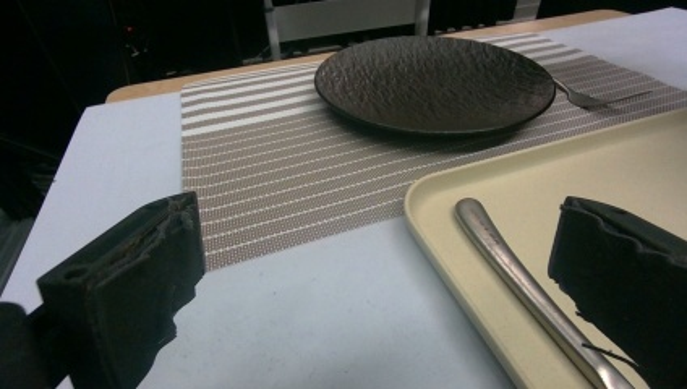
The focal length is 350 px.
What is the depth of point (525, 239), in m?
0.20
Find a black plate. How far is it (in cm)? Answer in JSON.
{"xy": [410, 85], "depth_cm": 33.6}
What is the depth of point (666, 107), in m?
0.30
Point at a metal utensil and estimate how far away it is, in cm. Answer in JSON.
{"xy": [597, 368], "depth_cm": 13.9}
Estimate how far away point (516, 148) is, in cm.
26.5
